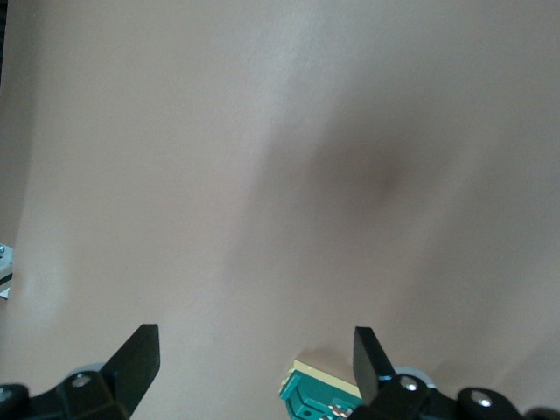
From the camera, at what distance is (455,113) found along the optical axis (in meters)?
0.30

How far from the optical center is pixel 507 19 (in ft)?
0.89

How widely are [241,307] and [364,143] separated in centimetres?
22.8

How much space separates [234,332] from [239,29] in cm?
32.7

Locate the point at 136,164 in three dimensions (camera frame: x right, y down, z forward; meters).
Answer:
(-0.151, -0.049, 0.349)

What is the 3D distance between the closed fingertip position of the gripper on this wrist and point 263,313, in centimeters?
23.7

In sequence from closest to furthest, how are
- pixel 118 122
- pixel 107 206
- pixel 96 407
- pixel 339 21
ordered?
pixel 96 407 → pixel 339 21 → pixel 118 122 → pixel 107 206

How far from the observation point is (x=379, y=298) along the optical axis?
36.9 cm

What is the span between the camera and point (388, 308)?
0.37 meters

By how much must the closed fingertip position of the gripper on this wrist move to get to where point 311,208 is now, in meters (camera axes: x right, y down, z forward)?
(0.041, -0.062, 0.179)

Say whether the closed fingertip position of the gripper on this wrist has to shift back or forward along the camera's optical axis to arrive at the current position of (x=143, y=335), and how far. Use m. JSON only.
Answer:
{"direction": "back", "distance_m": 0.029}

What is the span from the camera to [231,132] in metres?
0.33

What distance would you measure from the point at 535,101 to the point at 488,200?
0.09 metres

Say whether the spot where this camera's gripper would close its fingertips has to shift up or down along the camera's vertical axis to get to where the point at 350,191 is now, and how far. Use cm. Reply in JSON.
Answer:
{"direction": "up", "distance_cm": 8.0}

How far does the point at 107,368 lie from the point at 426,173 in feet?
0.97

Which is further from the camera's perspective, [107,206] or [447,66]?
[107,206]

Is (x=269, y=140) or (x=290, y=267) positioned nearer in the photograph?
(x=269, y=140)

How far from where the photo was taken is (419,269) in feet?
1.15

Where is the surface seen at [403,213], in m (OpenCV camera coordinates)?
(0.120, 0.003, 0.334)

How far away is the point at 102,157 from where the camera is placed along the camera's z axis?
0.35 metres

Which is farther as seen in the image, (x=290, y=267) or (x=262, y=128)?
(x=290, y=267)

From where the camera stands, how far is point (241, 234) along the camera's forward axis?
0.36 metres

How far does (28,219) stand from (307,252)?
32.2 centimetres

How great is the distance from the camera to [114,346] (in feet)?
1.43

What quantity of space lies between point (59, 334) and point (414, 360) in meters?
0.45

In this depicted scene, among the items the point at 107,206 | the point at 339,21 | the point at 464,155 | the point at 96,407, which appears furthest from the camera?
the point at 107,206

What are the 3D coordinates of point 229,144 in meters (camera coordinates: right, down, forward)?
(-0.051, -0.065, 0.331)
